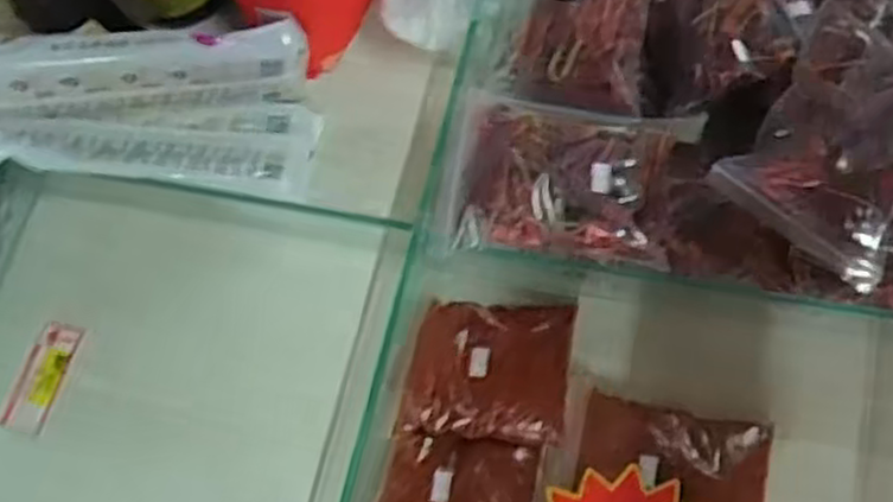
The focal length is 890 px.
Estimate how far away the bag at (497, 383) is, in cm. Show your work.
Edge pixels: (404, 379), (568, 378)
Real span: about 12.7 cm
Span in pixels = sqrt((568 - 404)^2 + (379 - 378)^2) = 164 px
Depth = focal length * real span / span in pixels = 890 * 12.7 / 164 = 68.9 cm
